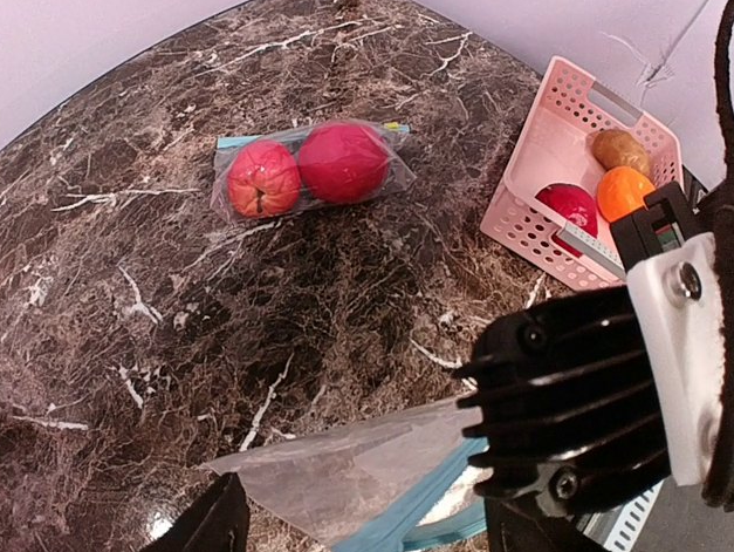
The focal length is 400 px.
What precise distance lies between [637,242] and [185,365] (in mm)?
305

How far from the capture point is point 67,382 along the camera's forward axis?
265mm

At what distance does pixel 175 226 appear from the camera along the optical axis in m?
0.342

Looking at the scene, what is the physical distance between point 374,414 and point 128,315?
8.70 inches

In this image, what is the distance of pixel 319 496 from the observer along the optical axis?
0.864 feet

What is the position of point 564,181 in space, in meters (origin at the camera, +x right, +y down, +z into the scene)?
(0.240, -0.115, 0.439)

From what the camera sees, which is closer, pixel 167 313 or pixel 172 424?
pixel 172 424

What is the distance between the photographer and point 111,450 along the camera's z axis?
251 mm

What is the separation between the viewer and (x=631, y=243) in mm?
104

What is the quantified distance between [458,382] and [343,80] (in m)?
0.375

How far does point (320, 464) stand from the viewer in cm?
27.3

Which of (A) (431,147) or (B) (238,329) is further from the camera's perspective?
(A) (431,147)

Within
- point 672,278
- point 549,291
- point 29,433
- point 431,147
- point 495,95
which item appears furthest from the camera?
point 495,95

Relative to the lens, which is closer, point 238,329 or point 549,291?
point 238,329

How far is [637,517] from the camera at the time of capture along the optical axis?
0.910 ft

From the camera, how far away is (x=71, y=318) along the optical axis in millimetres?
288

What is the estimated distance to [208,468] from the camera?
10.27 inches

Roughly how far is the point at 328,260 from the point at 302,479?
18.3 centimetres

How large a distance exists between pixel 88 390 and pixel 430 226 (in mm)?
342

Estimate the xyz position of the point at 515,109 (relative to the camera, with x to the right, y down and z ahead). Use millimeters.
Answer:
(203, -226, 490)

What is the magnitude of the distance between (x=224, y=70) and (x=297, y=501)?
481 millimetres

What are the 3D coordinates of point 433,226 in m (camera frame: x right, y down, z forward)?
(0.064, -0.047, 0.382)

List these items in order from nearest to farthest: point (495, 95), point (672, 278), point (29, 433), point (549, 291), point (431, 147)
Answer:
1. point (672, 278)
2. point (29, 433)
3. point (549, 291)
4. point (431, 147)
5. point (495, 95)
